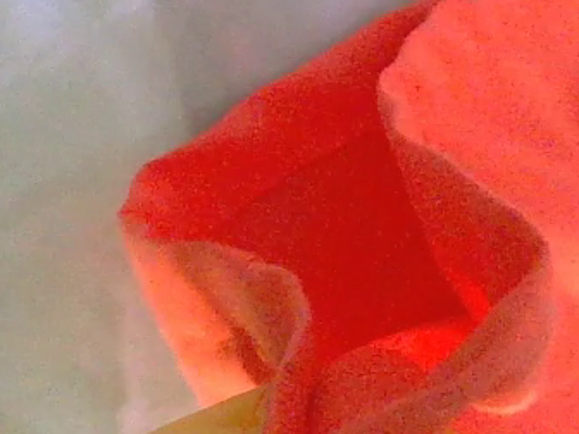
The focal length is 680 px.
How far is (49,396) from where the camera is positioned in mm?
128

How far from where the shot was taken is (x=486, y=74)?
0.537 ft

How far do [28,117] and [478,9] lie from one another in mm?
108

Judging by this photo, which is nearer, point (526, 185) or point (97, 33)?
point (97, 33)

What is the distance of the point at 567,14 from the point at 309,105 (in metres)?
0.08

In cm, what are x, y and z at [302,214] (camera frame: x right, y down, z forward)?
(0.3, -0.1, 14.6)

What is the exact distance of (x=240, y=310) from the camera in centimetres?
12.3

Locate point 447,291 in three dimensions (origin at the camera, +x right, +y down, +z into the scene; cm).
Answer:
(3.5, 1.6, 14.9)

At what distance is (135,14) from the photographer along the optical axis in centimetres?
12.6

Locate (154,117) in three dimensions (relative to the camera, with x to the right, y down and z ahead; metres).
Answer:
(-0.026, -0.019, 0.130)

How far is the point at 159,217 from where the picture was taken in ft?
0.43

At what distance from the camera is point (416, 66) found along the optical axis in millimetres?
154

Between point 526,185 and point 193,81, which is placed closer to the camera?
point 193,81

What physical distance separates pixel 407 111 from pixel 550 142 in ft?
0.14

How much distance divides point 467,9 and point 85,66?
0.09m

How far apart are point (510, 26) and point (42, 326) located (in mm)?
129

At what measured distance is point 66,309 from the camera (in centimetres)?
12.7

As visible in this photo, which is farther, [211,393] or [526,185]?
[526,185]

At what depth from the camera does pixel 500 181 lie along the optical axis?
0.525 ft

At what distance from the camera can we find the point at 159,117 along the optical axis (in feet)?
0.43

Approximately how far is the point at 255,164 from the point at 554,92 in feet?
0.28
